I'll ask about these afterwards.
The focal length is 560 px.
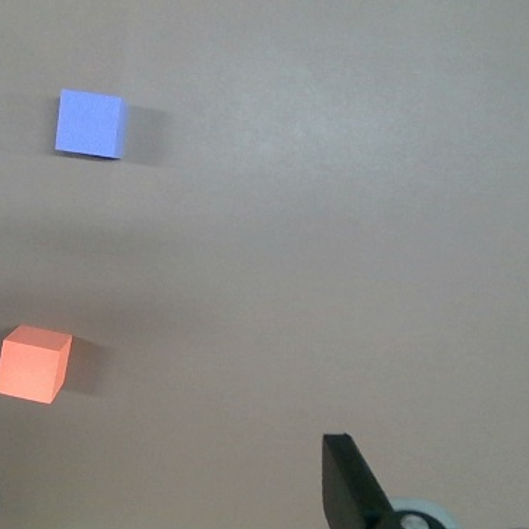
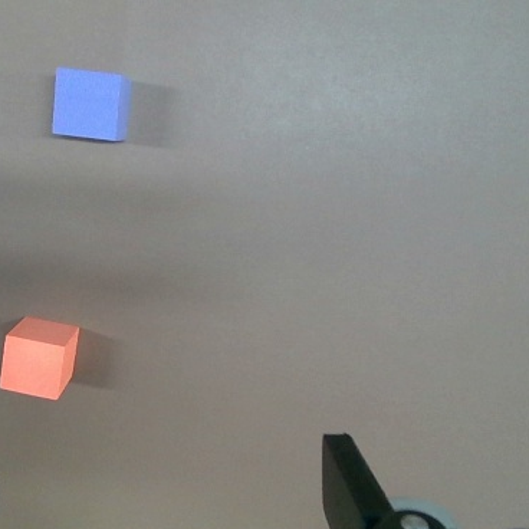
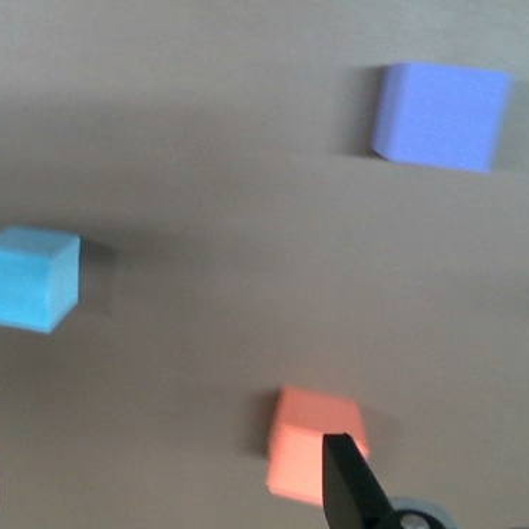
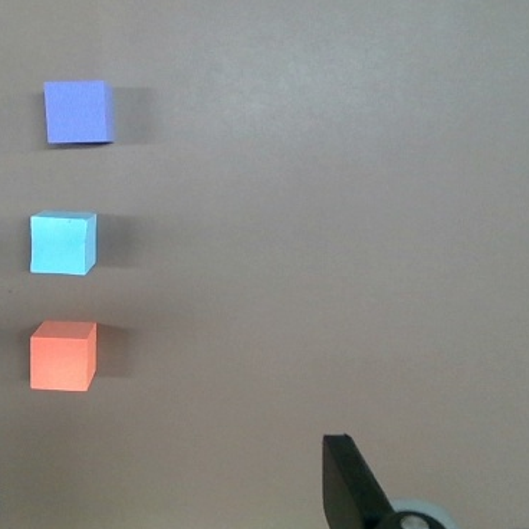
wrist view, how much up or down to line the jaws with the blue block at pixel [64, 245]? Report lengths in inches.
0.4 inches up

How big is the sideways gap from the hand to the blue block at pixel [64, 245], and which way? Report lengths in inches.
4.8 inches left

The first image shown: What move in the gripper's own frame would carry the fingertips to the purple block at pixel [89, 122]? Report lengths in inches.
3.6 inches left, 5.3 inches up, 16.1 inches forward

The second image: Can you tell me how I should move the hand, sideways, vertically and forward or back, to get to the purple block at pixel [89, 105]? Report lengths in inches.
3.3 inches left, 5.7 inches up, 14.4 inches forward

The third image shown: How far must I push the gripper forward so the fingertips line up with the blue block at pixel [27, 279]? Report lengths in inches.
9.5 inches

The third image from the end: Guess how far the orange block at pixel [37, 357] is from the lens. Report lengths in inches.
22.2 inches

